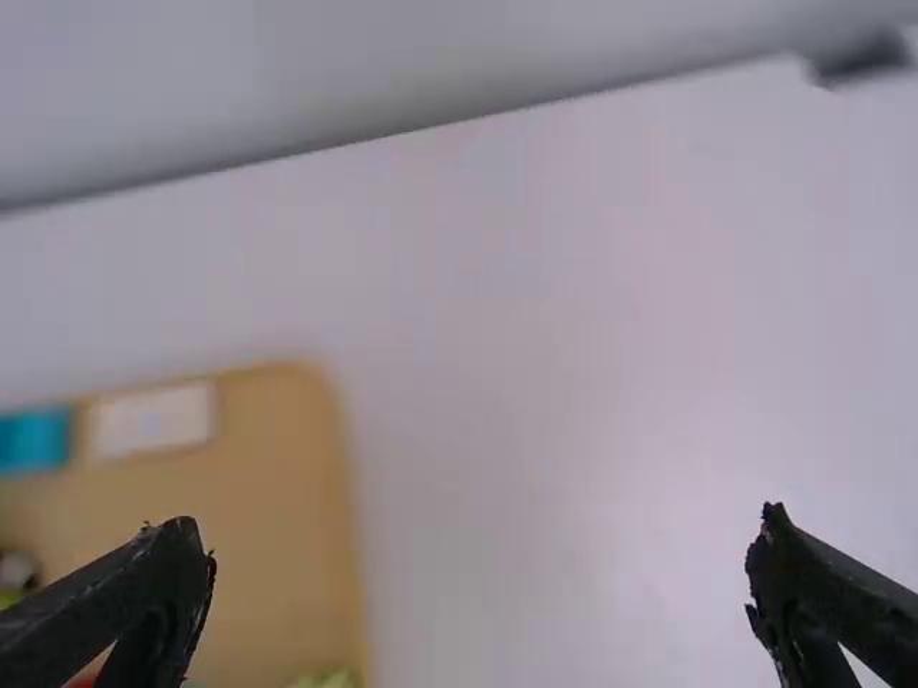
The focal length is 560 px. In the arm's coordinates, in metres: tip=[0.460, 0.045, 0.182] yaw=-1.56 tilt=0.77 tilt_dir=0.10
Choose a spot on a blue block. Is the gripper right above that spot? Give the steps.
Blue block: at (29, 440)
Where the gripper would land: (511, 534)
Offset right in the image: about -0.254 m
Offset up in the image: about 0.049 m
Image right, in the arm's axes = (cos(yaw), sin(yaw)) = (cos(-1.56), sin(-1.56)) = (0.011, -1.000)
Image up, in the arm's axes = (-sin(yaw), cos(yaw)) = (1.000, 0.011)
Move = offset right * image right + offset up * image up = -0.254 * (0.011, -1.000) + 0.049 * (1.000, 0.011) = (0.046, 0.255) m
New position = tip + move = (0.460, 0.045) + (0.046, 0.255) = (0.506, 0.300) m
Length of the move = sqrt(0.046^2 + 0.255^2) = 0.259 m
Lined up (within 0.02 m)? 0.259 >= 0.02, so no
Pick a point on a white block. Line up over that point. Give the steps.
White block: at (148, 419)
Where the gripper would land: (511, 534)
Offset right in the image: about -0.197 m
Offset up in the image: about 0.061 m
Image right, in the arm's axes = (cos(yaw), sin(yaw)) = (cos(-1.56), sin(-1.56)) = (0.011, -1.000)
Image up, in the arm's axes = (-sin(yaw), cos(yaw)) = (1.000, 0.011)
Move = offset right * image right + offset up * image up = -0.197 * (0.011, -1.000) + 0.061 * (1.000, 0.011) = (0.059, 0.198) m
New position = tip + move = (0.460, 0.045) + (0.059, 0.198) = (0.519, 0.243) m
Length of the move = sqrt(0.059^2 + 0.198^2) = 0.207 m
Lined up to begin with (within 0.02 m)? 0.207 >= 0.02, so no
